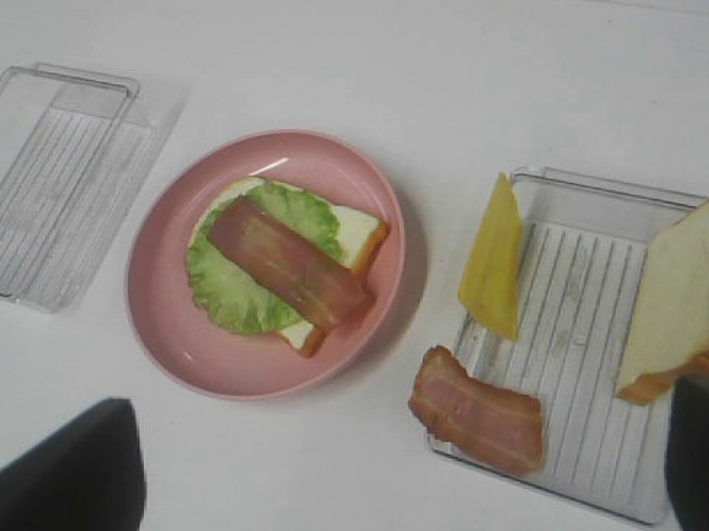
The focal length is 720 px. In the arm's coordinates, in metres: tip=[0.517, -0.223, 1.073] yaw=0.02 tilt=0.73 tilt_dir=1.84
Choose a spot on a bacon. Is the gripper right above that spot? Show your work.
Bacon: pixel (494, 421)
Spot straight below the gripper: (499, 483)
Error right in the image ≈ 0.000 m
Error up in the image ≈ 0.036 m
Image right, in the arm's axes = (cos(yaw), sin(yaw)) = (cos(0.02), sin(0.02)) = (1.000, 0.020)
Image up, in the arm's axes = (-sin(yaw), cos(yaw)) = (-0.020, 1.000)
Move = error right × image right + error up × image up = 0.000 × (1.000, 0.020) + 0.036 × (-0.020, 1.000) = (-0.001, 0.036) m
Target = tip + move = (0.517, -0.223) + (-0.001, 0.036) = (0.516, -0.187) m
Distance to move = √((-0.001)² + 0.036²) = 0.036 m
Lined up (within 0.02 m)? 0.036 ≥ 0.02, so no
